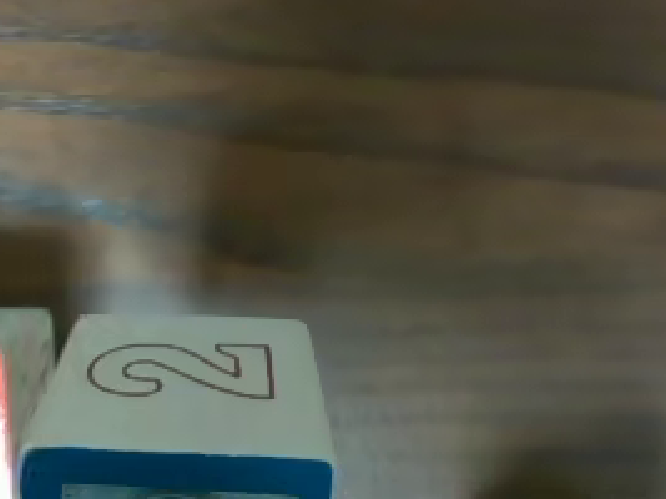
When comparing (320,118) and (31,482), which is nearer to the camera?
(31,482)

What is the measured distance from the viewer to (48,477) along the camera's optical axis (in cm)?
7.5

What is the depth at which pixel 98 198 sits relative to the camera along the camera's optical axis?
13.6 cm

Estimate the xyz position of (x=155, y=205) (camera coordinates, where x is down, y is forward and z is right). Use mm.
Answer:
(-8, 138, -31)

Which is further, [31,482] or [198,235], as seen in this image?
[198,235]

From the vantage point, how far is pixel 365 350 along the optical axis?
144 mm

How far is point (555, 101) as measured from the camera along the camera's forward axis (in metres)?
0.143

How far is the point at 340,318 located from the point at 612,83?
5.8 centimetres

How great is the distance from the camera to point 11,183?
0.134m

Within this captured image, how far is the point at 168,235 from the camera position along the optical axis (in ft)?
0.454

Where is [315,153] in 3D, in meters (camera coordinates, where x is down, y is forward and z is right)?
(-0.016, 0.140, -0.004)

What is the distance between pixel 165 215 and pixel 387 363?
0.046m

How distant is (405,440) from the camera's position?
147mm

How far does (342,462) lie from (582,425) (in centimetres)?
4.1

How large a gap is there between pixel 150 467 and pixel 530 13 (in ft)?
0.328

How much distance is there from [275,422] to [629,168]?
87 mm

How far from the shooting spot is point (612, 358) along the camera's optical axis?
0.149 meters

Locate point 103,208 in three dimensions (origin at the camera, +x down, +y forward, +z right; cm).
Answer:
(-0.7, 13.7, -4.0)

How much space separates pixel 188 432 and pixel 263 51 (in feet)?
0.253

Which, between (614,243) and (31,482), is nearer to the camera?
(31,482)

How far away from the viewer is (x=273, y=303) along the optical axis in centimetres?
14.2
